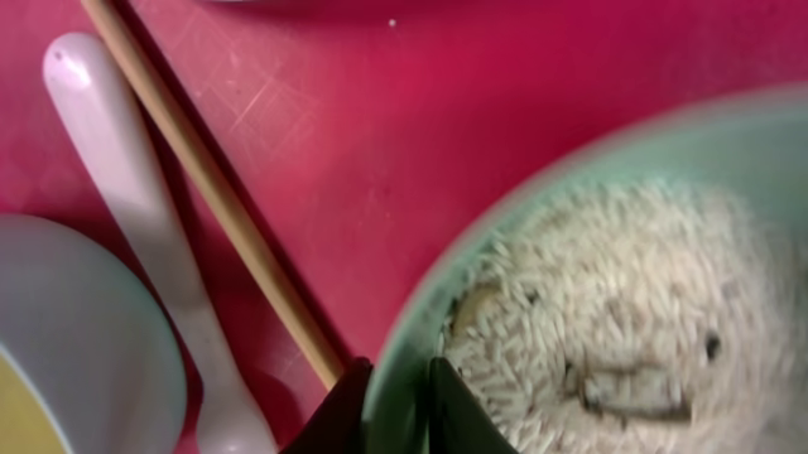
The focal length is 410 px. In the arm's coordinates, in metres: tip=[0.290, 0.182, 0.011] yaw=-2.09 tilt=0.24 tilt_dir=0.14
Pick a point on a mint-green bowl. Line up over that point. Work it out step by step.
Mint-green bowl: at (730, 143)
Where the gripper would land: (399, 376)
Error right in the image ≈ 0.068 m
Error up in the image ≈ 0.053 m
Image right, in the arm's axes = (cos(yaw), sin(yaw)) = (cos(-2.09), sin(-2.09)) = (-0.496, -0.868)
Image up, in the arm's axes = (-sin(yaw), cos(yaw)) = (0.868, -0.496)
Move = error right · image right + error up · image up = 0.068 · (-0.496, -0.868) + 0.053 · (0.868, -0.496) = (0.012, -0.085) m
New position = tip + move = (0.290, 0.182) + (0.012, -0.085) = (0.302, 0.097) m
Distance to move = √(0.012² + (-0.085)²) = 0.086 m
Lined up before the move (within 0.02 m)? 0.086 ≥ 0.02, so no
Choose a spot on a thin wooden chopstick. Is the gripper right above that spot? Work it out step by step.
Thin wooden chopstick: at (160, 105)
Where the gripper would land: (399, 376)
Error right in the image ≈ -0.064 m
Error up in the image ≈ 0.061 m
Image right, in the arm's axes = (cos(yaw), sin(yaw)) = (cos(-2.09), sin(-2.09)) = (-0.496, -0.868)
Image up, in the arm's axes = (-sin(yaw), cos(yaw)) = (0.868, -0.496)
Move = error right · image right + error up · image up = -0.064 · (-0.496, -0.868) + 0.061 · (0.868, -0.496) = (0.085, 0.025) m
New position = tip + move = (0.290, 0.182) + (0.085, 0.025) = (0.375, 0.207) m
Distance to move = √(0.085² + 0.025²) = 0.089 m
Lined up (within 0.02 m)? 0.089 ≥ 0.02, so no
